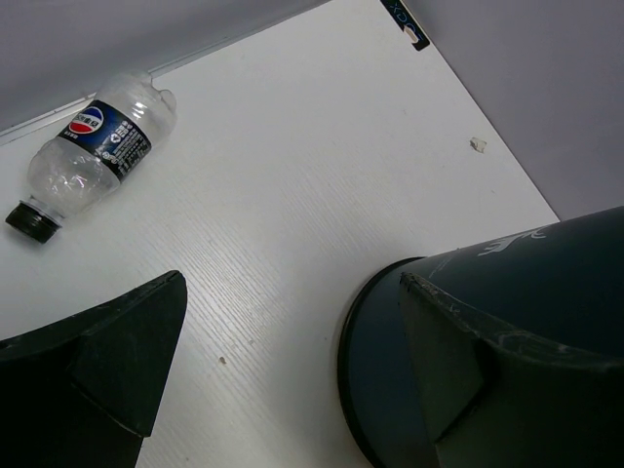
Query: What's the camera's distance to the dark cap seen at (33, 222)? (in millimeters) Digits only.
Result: 269
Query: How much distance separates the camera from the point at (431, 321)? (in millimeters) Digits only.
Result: 110
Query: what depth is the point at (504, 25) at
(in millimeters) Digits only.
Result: 470
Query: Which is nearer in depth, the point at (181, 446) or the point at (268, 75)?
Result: point at (181, 446)
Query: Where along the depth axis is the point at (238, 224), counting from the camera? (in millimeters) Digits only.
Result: 366
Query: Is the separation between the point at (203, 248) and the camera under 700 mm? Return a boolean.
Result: True
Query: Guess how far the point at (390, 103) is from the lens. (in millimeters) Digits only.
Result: 481
